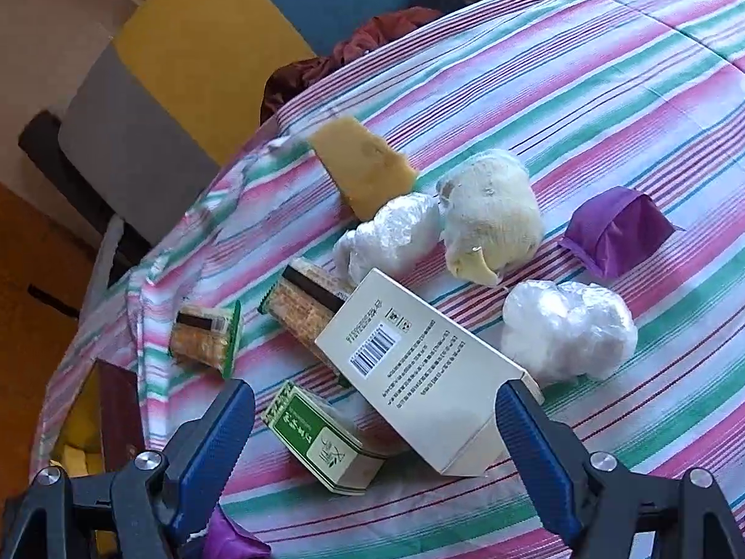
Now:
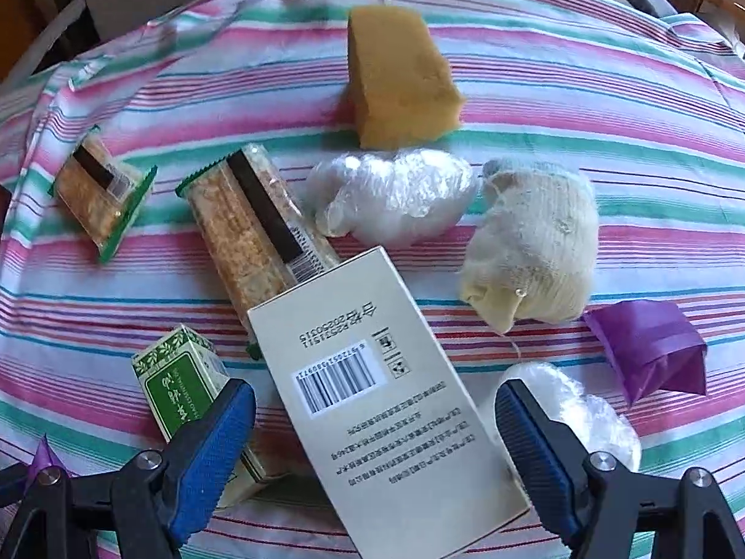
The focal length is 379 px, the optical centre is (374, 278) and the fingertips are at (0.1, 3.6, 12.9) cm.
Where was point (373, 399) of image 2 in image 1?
[396, 351]
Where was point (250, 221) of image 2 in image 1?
[310, 303]
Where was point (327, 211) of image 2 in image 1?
[349, 271]
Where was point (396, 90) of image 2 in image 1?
[359, 176]
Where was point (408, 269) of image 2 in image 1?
[425, 282]
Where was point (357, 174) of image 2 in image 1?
[355, 239]
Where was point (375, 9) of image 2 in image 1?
[325, 129]
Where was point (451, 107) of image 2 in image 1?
[398, 164]
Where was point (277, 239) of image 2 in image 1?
[330, 304]
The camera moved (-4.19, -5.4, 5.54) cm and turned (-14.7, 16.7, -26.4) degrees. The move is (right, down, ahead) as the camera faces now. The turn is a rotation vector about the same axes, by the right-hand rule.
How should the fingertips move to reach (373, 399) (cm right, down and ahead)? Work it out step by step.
Same point in image 1: (396, 351)
Lens distortion: small
Without the rotation = (396, 351) rotated by (14.7, -16.7, 26.4) degrees = (274, 233)
Parallax in y = 233 − 399 = -166 px
Pixels from centre = 233 − 278 = -45 px
Depth = (focal length × move down − pixels from centre × move ahead) / parallax = (379 × (-5.4) − (-45) × 5.54) / (-166) = (-2046.6 − (-249.3)) / (-166) = -1797.3 / (-166) = 10.8 cm
Right of the camera ≈ 0.0 cm
Down from the camera ≈ 3.6 cm
From the fingertips = (right, down, depth) − fingertips = (0.0, 3.6, 10.8) − (0.1, 3.6, 12.9) = (-0.1, 0.0, -2.1) cm
If I closed now, would that point be between the fingertips? yes
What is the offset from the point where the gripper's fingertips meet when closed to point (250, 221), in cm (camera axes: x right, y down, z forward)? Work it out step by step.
Same point in image 1: (310, 303)
Lens distortion: small
Without the rotation = (310, 303) rotated by (14.7, -16.7, 26.4) degrees = (206, 142)
Parallax in y = 142 − 221 = -79 px
Pixels from centre = 142 − 278 = -136 px
Depth = (focal length × move down − pixels from centre × move ahead) / parallax = (379 × (-5.4) − (-136) × 5.54) / (-79) = (-2046.6 − (-753.44)) / (-79) = -1293.16 / (-79) = 16.4 cm
Right of the camera ≈ -5.6 cm
Down from the camera ≈ -2.6 cm
From the fingertips = (right, down, depth) − fingertips = (-5.6, -2.6, 16.4) − (0.1, 3.6, 12.9) = (-5.7, -6.2, 3.5) cm
If I closed now, would that point be between the fingertips? no
